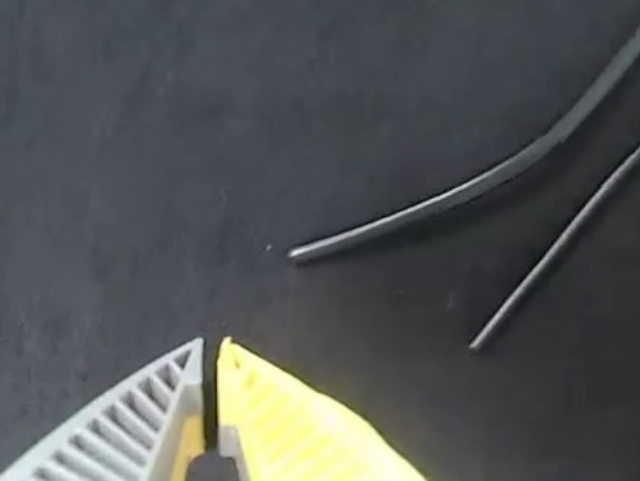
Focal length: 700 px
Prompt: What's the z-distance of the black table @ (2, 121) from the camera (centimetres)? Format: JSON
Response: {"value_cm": 17.2}

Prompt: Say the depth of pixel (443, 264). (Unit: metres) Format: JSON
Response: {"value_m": 0.175}

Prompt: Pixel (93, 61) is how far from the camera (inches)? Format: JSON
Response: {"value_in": 6.8}

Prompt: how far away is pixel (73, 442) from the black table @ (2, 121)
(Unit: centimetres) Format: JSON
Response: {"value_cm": 10.6}

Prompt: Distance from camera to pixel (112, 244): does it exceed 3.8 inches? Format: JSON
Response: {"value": true}

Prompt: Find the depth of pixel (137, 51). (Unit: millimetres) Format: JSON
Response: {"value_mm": 173}

